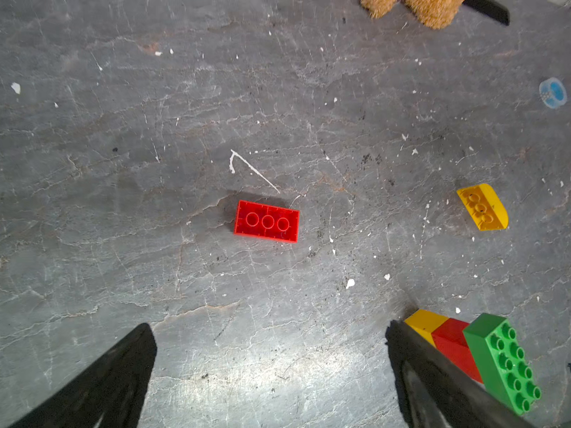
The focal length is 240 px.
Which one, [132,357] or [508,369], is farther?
[508,369]

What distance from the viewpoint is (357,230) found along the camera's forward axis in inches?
11.63

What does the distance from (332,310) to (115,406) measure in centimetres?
22.5

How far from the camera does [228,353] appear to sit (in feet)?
0.757

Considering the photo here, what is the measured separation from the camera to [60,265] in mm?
196

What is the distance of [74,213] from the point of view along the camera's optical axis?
0.669 ft

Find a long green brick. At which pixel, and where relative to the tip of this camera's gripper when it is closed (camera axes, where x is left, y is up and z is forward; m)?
(501, 360), offset (-0.182, -0.066, 0.115)

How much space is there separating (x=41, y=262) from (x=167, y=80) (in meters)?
0.198

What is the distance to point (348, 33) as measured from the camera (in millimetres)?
335

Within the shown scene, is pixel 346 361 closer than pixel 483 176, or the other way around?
pixel 346 361

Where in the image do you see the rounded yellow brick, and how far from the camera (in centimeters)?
[483, 207], 34.5 centimeters

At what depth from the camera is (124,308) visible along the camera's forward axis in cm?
20.8

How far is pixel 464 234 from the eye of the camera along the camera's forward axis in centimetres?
35.0

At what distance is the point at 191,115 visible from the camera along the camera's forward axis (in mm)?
249

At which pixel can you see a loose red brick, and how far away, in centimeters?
(266, 222), 24.3 centimeters

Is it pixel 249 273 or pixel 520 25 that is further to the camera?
pixel 520 25

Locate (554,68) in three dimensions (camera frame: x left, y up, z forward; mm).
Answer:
(-530, 270, 494)

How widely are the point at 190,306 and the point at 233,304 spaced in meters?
0.040

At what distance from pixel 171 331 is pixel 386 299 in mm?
237

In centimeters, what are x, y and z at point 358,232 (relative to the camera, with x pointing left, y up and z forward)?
(-8.6, -2.0, 29.5)
